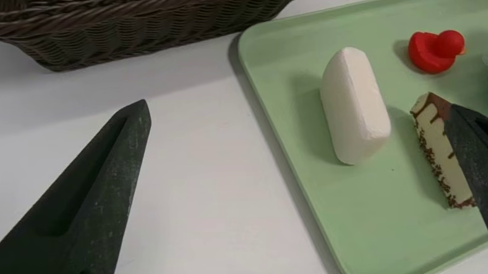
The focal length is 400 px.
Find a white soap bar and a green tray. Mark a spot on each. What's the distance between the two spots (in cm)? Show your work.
White soap bar: pixel (357, 119), depth ≈ 30.4 cm
Green tray: pixel (396, 236), depth ≈ 32.1 cm
Gap in the image plane ≈ 10.1 cm
Depth gap = 32.1 − 30.4 = 1.7 cm
Straight-line distance = √(gap in the image plane² + depth gap²) = √(10.1² + 1.7²) = 10.2 cm
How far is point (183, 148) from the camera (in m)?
0.333
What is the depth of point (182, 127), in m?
0.342
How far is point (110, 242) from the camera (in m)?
0.091
